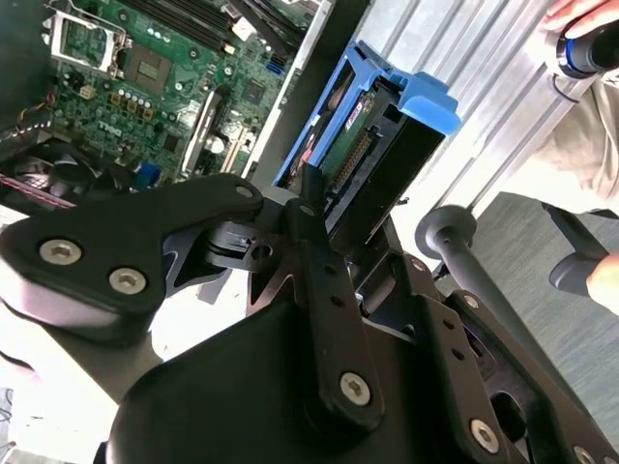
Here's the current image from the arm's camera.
Operator: From the viewpoint of this shot, is the spot at pixel (212,237) under 5.8 centimeters away? Write 1 for yes and 0 for no.
Robot: 0
Operator: please estimate depth for the disk @ (379,130)
Robot: 12.7 centimeters.
Operator: At what distance from the camera does the spot at pixel (555,392) appear?
Robot: 9.2 centimeters.
Operator: what's the real distance the spot at pixel (555,392) to the disk @ (379,130)
Robot: 8.8 centimeters.
